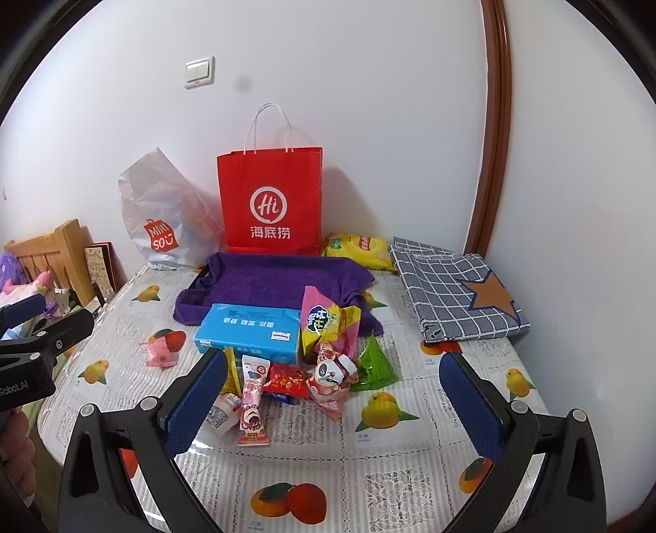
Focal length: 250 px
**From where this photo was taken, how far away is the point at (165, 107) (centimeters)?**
About 46.6 centimeters.

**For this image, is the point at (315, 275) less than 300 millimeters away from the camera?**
No.

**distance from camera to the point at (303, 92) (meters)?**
About 0.490 meters.

